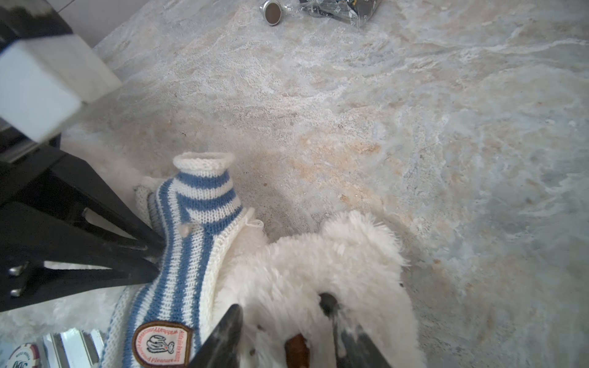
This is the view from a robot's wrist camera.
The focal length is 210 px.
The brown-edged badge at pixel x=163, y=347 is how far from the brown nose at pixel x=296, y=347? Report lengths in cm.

9.2

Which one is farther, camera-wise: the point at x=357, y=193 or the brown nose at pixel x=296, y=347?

point at x=357, y=193

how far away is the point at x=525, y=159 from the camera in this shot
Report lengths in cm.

19.0

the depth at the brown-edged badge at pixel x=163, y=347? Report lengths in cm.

12.6

